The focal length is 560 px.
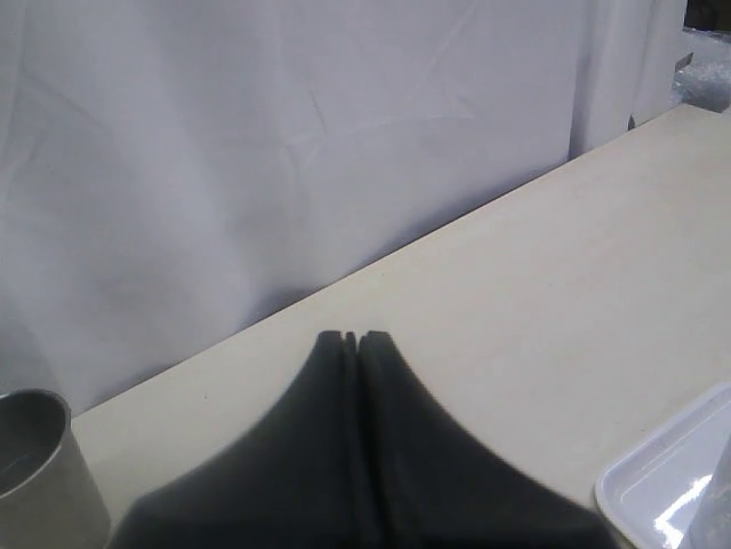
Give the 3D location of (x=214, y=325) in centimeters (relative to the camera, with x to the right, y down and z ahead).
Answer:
(-16.0, 8.2, 60.2)

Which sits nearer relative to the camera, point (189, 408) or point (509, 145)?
point (189, 408)

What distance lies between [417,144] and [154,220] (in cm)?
32.2

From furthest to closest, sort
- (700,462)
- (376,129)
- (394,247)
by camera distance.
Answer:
(394,247)
(376,129)
(700,462)

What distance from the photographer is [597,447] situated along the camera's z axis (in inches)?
18.28

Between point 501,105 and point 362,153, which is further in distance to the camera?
point 501,105

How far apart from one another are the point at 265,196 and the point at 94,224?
0.163m

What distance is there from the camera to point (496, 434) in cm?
48.3

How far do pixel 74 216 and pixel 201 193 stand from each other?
0.358 feet

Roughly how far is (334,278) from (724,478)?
42.4cm

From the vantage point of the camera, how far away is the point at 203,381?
0.564m

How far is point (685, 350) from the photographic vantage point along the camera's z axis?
0.539 meters

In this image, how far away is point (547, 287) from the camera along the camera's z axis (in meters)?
0.630

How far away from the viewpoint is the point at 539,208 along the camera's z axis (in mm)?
760

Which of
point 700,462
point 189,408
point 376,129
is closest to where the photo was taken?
point 700,462

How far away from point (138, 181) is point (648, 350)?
1.624ft

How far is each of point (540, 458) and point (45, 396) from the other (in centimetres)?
38.0

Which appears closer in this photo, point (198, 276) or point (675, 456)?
point (675, 456)

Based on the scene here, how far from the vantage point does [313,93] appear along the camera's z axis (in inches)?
22.07

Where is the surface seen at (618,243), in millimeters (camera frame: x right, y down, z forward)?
(308, -7, 684)

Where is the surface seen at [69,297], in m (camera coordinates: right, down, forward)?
(-0.256, 0.043, 0.495)

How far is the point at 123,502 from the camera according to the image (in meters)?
0.466

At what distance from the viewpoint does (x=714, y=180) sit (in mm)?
777
